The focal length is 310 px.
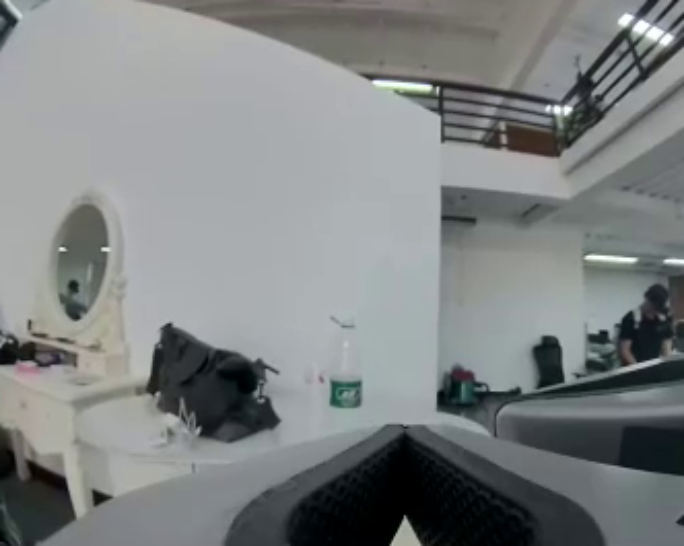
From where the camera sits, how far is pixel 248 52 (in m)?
1.56

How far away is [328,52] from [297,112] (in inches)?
180.81

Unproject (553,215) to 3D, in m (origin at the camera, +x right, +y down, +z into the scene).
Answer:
(2.789, -0.795, 3.534)

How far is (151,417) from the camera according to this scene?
85.0cm

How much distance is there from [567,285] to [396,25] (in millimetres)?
5063

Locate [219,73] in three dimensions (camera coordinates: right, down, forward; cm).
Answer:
(-70.7, -108.5, 154.6)

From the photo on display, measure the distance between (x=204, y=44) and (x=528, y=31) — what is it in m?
4.44

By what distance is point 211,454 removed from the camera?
652mm

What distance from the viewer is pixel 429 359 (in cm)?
121.5

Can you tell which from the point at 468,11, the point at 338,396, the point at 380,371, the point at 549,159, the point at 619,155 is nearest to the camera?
the point at 338,396

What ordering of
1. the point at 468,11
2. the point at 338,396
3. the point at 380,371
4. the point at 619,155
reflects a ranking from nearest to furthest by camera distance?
the point at 338,396, the point at 380,371, the point at 619,155, the point at 468,11

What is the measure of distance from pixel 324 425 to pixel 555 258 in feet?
14.79

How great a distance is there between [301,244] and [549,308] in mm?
4067

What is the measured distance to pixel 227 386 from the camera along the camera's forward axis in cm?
75.3

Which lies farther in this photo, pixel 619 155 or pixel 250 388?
pixel 619 155

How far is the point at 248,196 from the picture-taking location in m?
1.40

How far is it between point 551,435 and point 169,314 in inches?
60.34

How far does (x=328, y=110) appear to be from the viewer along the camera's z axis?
1.45 m

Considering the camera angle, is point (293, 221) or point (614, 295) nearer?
point (293, 221)

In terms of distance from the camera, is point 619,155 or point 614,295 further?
point 614,295

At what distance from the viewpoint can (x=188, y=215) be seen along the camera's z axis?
1.42 meters

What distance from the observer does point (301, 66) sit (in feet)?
4.96

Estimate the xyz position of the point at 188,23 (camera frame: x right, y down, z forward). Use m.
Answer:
(-1.042, -1.566, 1.648)
